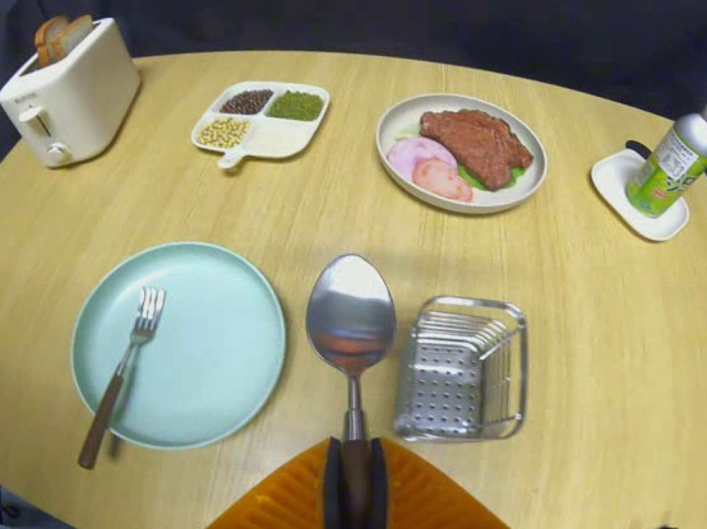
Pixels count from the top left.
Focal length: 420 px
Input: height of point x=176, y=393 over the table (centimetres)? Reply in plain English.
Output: It's 0.0 centimeters up.
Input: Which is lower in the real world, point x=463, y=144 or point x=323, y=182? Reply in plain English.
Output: It's point x=323, y=182.
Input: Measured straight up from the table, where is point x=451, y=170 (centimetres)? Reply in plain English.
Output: Its height is 1.5 centimeters.
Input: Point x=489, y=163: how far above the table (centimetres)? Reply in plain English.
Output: Its height is 2.6 centimeters.
